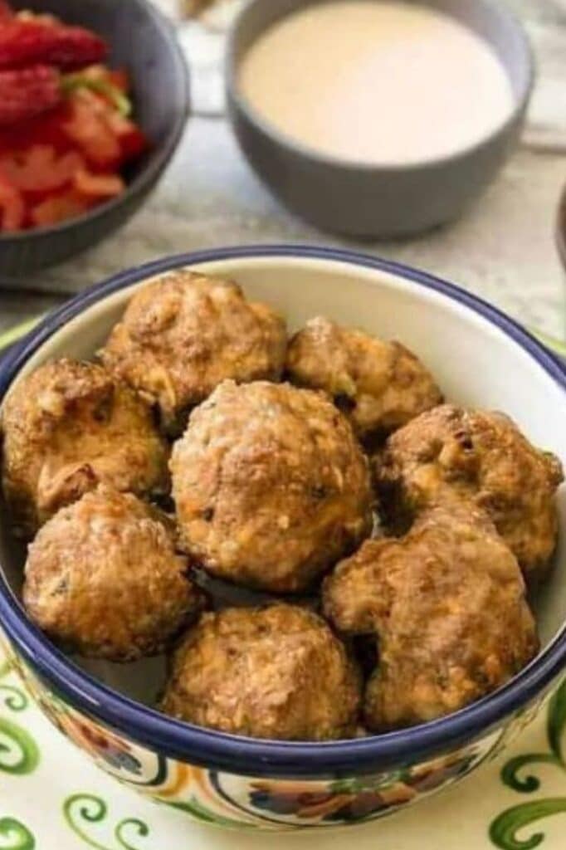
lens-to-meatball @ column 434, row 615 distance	546 mm
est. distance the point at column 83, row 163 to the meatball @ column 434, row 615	290 mm
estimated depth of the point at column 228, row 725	536 mm
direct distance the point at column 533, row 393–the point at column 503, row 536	51 mm
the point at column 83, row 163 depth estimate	793 mm
